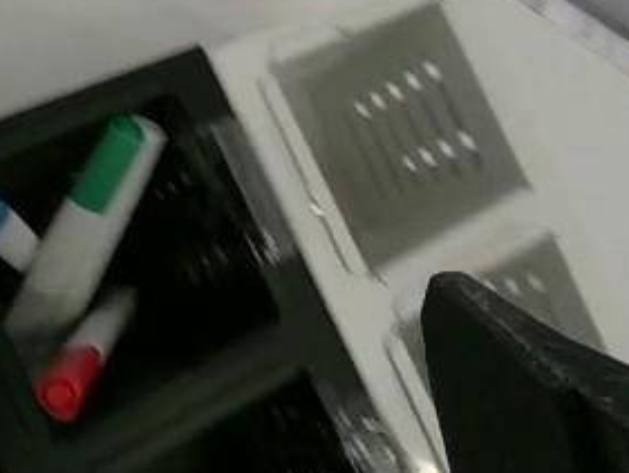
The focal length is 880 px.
Input: what depth is the point at (x=318, y=444) at
Output: 10.9 inches
Input: distance camera the point at (x=410, y=386)
Output: 11.0 inches
Input: distance from camera to the point at (x=305, y=153)?
Output: 10.9 inches
Input: Which is the more distant of the point at (x=233, y=50) and the point at (x=39, y=39)?
Output: the point at (x=39, y=39)
Input: Distance of the point at (x=453, y=187) from the lens?
Output: 13.6 inches
Input: Estimate the true distance between the point at (x=233, y=50) and the point at (x=332, y=292).
Output: 3.2 inches
Input: Find the depth of the point at (x=332, y=292).
Output: 10.7 inches
